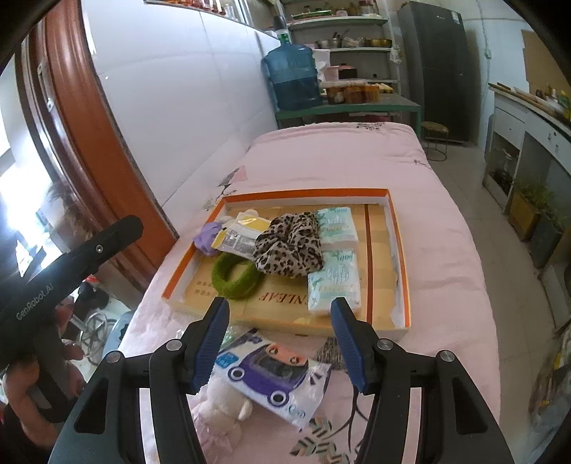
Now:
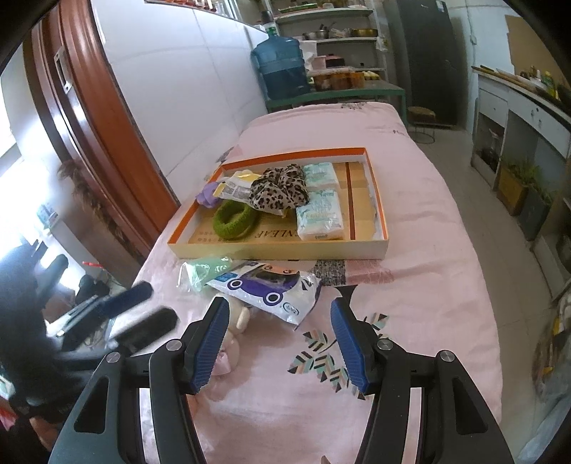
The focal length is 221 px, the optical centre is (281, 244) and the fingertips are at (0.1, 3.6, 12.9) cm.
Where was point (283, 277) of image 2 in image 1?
[290, 369]
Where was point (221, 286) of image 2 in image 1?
[221, 373]
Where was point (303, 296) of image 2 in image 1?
[311, 392]
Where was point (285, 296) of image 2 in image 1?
[291, 397]
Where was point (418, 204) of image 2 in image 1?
[443, 266]
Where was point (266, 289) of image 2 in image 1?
[271, 385]
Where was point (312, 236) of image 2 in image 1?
[325, 312]
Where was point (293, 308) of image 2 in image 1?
[299, 411]
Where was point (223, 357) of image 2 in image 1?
[224, 441]
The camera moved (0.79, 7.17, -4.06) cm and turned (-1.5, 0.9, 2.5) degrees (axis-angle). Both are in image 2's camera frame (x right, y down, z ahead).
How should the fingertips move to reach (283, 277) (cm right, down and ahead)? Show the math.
Same point in image 1: (290, 369)
Lens distortion: too large to triangulate
Estimated depth: about 21.3 cm
Right of the camera = (x - centre x) * depth / focal length = (283 - 281) * 21.3 / 221 = 0.2 cm
Down from the camera = (y - centre y) * depth / focal length = (277 - 244) * 21.3 / 221 = 3.2 cm
From the fingertips = (right, down, depth) - fingertips = (0.2, 3.2, 21.3) - (0.1, 3.6, 12.9) = (0.1, -0.4, 8.4) cm
Is that point where the fingertips would close? no
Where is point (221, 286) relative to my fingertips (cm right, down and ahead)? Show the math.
Same point in image 1: (221, 373)
Lens distortion: too large to triangulate
Estimated depth: about 20.9 cm
Right of the camera: about -5.9 cm
Down from the camera: about 4.2 cm
From the fingertips = (right, down, depth) - fingertips = (-5.9, 4.2, 20.9) - (0.1, 3.6, 12.9) = (-6.0, 0.6, 8.0) cm
Is that point where the fingertips would close? no
